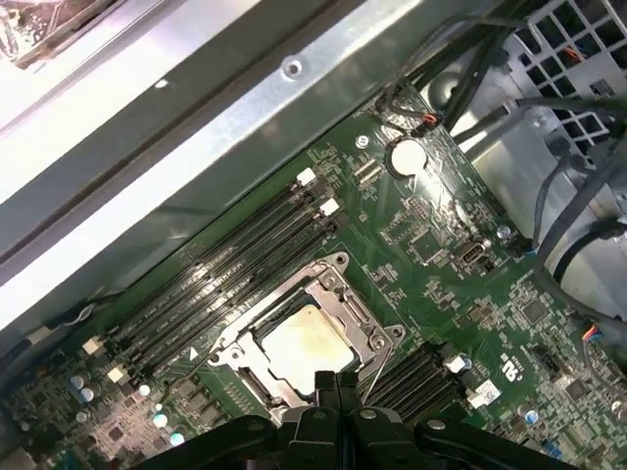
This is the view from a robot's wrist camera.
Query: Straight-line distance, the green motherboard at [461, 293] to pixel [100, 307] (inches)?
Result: 8.3 in
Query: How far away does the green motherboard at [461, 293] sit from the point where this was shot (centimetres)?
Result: 23.4 cm
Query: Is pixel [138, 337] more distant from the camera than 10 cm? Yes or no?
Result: Yes
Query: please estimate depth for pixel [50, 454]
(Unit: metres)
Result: 0.221 m
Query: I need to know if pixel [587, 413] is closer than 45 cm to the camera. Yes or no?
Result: Yes
